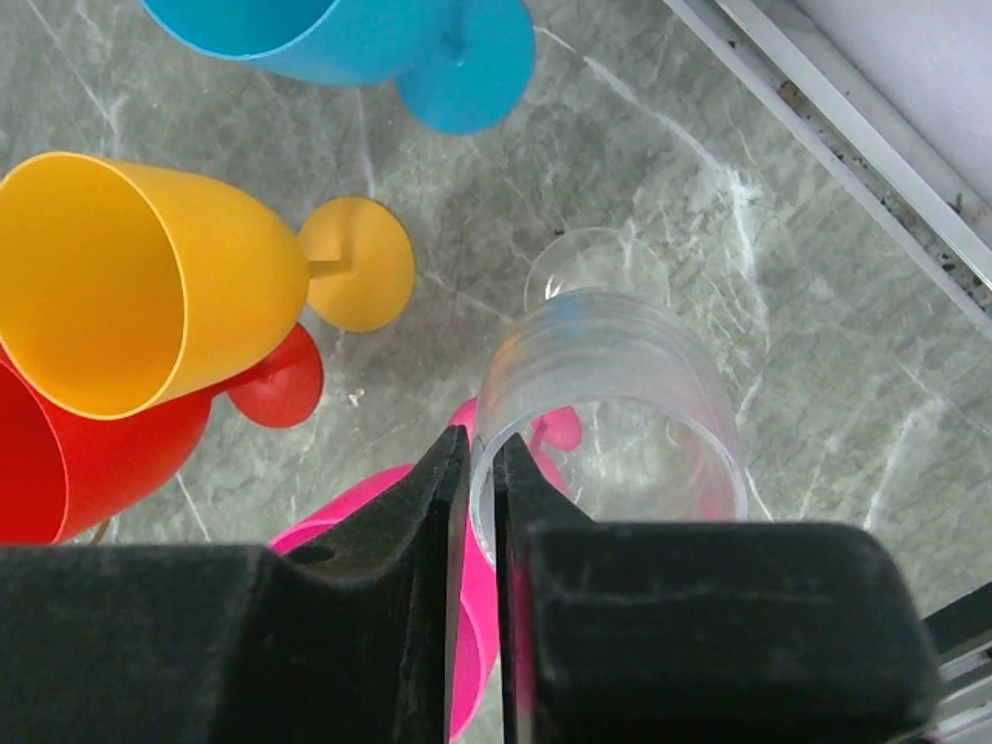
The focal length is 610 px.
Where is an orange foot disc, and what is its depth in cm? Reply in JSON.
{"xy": [357, 239], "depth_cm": 33.3}
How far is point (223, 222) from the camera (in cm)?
19.8
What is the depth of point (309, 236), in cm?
34.3
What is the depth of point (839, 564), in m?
0.038
